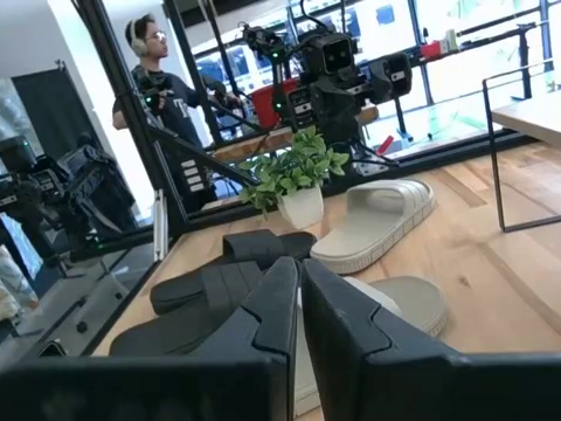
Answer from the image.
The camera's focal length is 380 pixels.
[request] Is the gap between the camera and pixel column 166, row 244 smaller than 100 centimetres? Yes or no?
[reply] Yes.
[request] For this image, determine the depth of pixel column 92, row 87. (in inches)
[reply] 133.9 inches.
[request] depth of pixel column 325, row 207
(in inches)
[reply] 27.9 inches.
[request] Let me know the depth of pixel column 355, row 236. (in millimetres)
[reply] 509 millimetres.
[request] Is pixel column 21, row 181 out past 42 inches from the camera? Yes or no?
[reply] No.
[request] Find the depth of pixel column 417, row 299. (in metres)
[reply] 0.379 metres.
